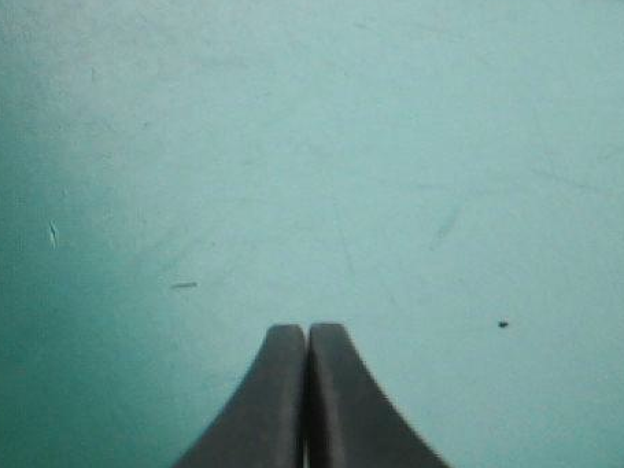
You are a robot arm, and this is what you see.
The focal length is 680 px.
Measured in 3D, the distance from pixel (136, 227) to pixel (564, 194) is 160 mm.
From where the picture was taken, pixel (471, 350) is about 235 mm away.
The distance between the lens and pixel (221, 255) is 242 mm.
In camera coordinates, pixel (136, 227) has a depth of 243 mm.
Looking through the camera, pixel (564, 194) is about 258 mm away.
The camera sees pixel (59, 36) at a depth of 270 mm.
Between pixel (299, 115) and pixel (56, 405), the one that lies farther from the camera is pixel (299, 115).
